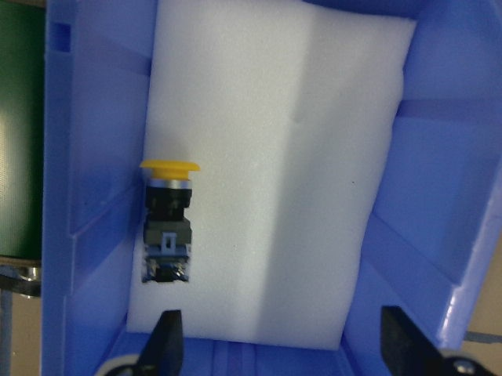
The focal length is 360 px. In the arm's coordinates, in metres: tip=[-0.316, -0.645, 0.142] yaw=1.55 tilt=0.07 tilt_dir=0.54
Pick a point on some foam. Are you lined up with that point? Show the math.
Foam: pixel (276, 93)
Spot straight below the gripper: (263, 241)
Offset right in the image: about 0.010 m
Offset up in the image: about 0.106 m
Image right, in the arm's axes = (cos(yaw), sin(yaw)) = (cos(1.55), sin(1.55)) = (0.021, 1.000)
Image up, in the arm's axes = (-sin(yaw), cos(yaw)) = (-1.000, 0.021)
Move = offset right * image right + offset up * image up = 0.010 * (0.021, 1.000) + 0.106 * (-1.000, 0.021) = (-0.106, 0.012) m
Goal = tip + move = (-0.316, -0.645) + (-0.106, 0.012) = (-0.422, -0.633) m
Length of the move = sqrt((-0.106)^2 + 0.012^2) = 0.107 m
Lined up (within 0.02 m)? 0.107 >= 0.02, so no
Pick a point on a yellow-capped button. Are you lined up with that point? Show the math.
Yellow-capped button: pixel (168, 170)
Spot straight below the gripper: (263, 241)
Offset right in the image: about -0.061 m
Offset up in the image: about 0.059 m
Image right, in the arm's axes = (cos(yaw), sin(yaw)) = (cos(1.55), sin(1.55)) = (0.021, 1.000)
Image up, in the arm's axes = (-sin(yaw), cos(yaw)) = (-1.000, 0.021)
Move = offset right * image right + offset up * image up = -0.061 * (0.021, 1.000) + 0.059 * (-1.000, 0.021) = (-0.060, -0.060) m
Goal = tip + move = (-0.316, -0.645) + (-0.060, -0.060) = (-0.376, -0.705) m
Length of the move = sqrt((-0.060)^2 + (-0.060)^2) = 0.085 m
Lined up (within 0.02 m)? 0.085 >= 0.02, so no
